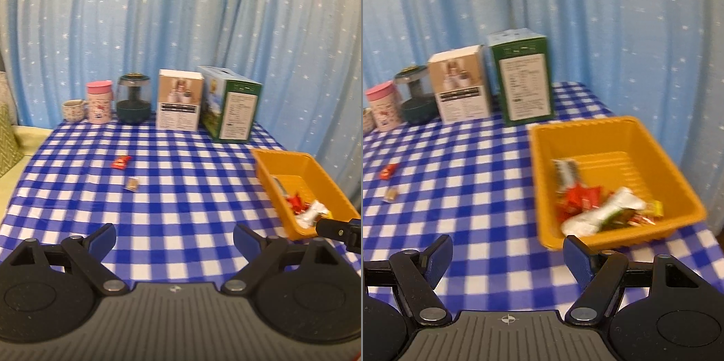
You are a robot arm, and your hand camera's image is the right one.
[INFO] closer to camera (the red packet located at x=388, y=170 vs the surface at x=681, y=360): surface at x=681, y=360
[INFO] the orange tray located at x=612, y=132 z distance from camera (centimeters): 48
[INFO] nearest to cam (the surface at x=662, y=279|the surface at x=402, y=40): surface at x=662, y=279
